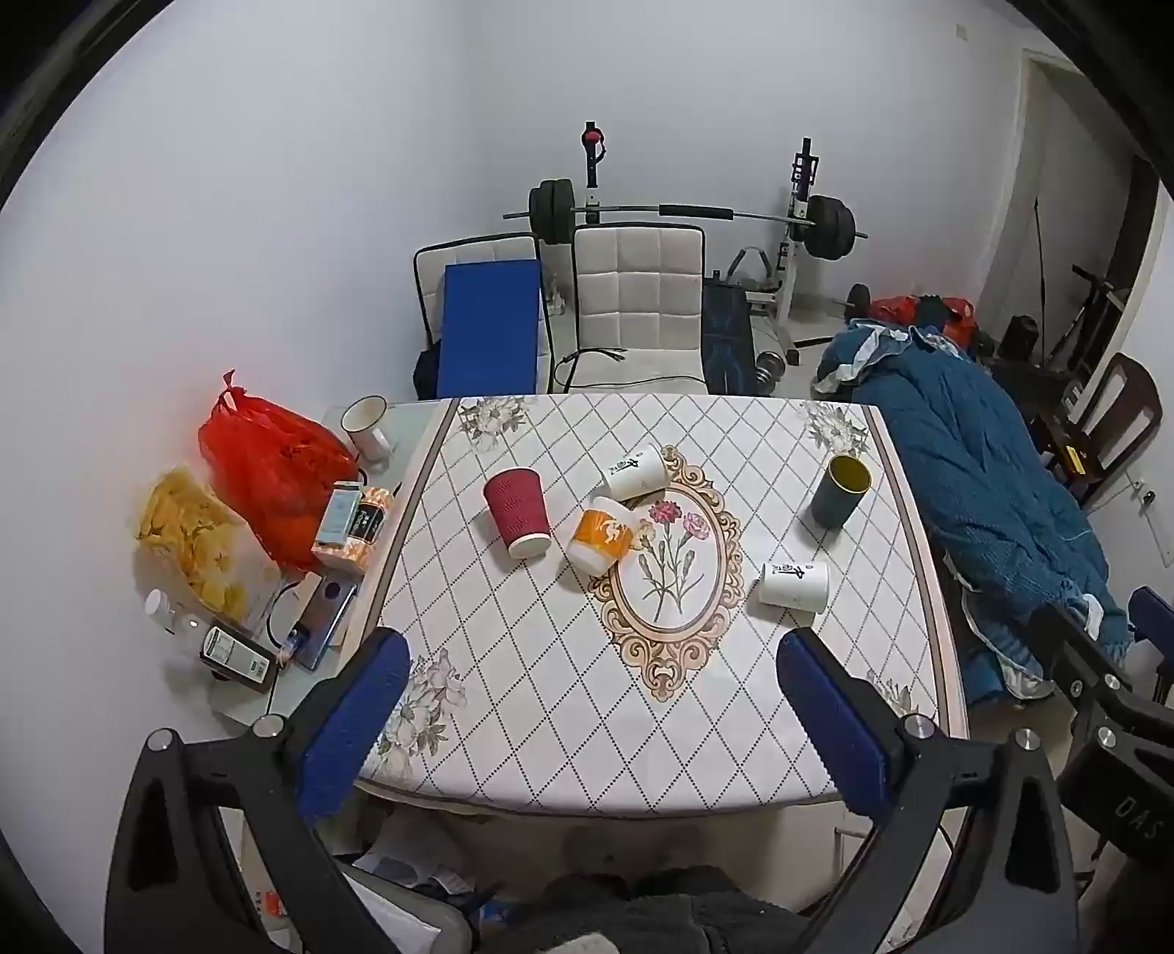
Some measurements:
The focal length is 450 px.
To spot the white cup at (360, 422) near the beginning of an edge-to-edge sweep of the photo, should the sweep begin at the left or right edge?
Left
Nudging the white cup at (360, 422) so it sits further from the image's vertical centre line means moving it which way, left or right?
Left
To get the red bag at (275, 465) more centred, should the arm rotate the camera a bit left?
Yes
